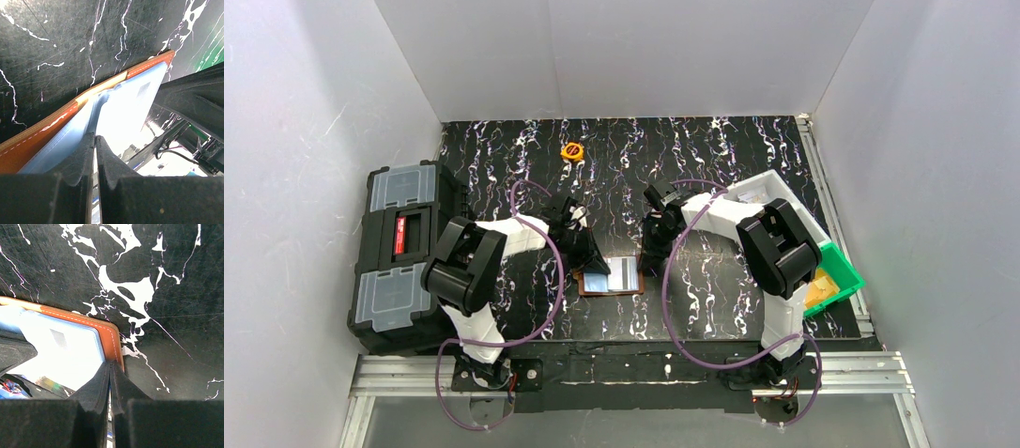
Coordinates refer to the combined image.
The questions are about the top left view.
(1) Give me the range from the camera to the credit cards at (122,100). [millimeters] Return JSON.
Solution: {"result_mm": 138}
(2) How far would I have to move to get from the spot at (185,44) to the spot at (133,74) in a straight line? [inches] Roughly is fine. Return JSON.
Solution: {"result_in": 3}
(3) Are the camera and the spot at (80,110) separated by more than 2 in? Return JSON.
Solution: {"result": true}
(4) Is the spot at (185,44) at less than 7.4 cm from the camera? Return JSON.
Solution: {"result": false}
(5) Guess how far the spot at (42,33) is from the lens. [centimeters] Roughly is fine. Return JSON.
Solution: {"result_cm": 7}
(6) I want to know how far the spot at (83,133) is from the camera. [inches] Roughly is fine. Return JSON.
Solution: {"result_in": 5}
